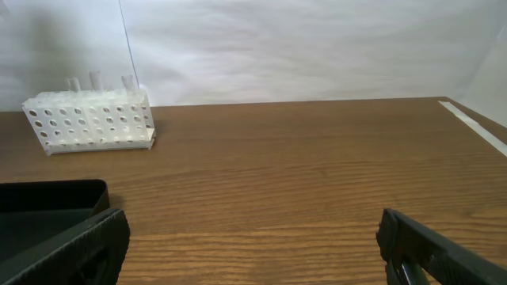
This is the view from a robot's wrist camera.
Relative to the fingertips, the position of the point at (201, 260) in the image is lower.
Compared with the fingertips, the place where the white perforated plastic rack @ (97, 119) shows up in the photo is higher.
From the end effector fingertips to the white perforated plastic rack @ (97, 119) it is 417 millimetres.
